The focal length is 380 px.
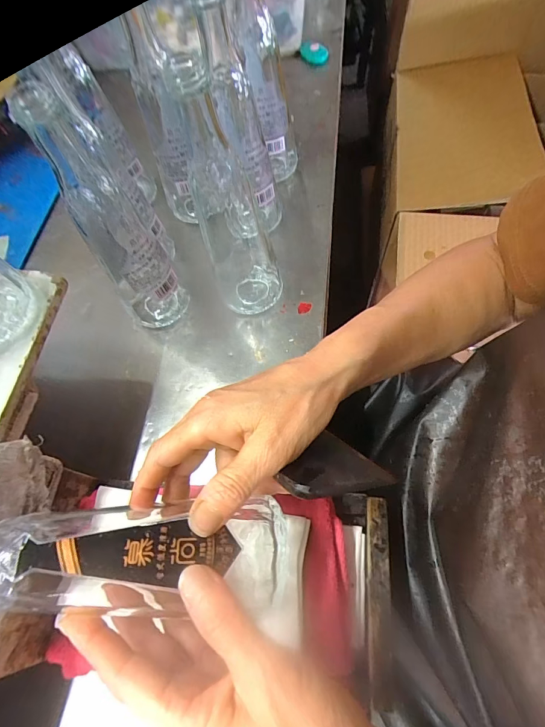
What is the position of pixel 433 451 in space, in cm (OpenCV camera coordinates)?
(12.5, 6.9, 29.1)

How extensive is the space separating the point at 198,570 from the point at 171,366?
0.766 ft

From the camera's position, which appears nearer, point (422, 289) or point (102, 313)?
point (422, 289)

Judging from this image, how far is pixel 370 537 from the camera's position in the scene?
25.4cm

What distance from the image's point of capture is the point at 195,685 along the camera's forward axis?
16.8cm

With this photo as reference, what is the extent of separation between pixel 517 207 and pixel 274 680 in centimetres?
33.1

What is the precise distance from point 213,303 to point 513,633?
1.156ft

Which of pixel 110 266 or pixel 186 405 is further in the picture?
pixel 186 405

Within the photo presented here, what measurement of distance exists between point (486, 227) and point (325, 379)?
0.425 metres

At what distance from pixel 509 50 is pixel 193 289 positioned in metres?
0.741

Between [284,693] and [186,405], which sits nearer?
[284,693]

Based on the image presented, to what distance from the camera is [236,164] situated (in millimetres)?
364

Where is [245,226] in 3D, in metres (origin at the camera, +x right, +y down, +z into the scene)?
(-0.029, -0.147, 0.409)

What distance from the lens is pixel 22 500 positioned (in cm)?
22.6

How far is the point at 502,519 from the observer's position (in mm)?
199

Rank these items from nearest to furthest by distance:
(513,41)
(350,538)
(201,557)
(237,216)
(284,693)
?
1. (284,693)
2. (201,557)
3. (350,538)
4. (237,216)
5. (513,41)

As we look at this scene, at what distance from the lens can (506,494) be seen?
7.93 inches

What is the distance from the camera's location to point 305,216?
453 millimetres

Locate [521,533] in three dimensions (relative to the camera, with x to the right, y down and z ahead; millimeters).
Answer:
(126, 86, 188)

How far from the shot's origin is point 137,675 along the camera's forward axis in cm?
16.7

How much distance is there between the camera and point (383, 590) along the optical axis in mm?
238

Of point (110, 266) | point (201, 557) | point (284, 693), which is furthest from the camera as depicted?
point (110, 266)

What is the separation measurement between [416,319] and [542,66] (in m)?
0.752
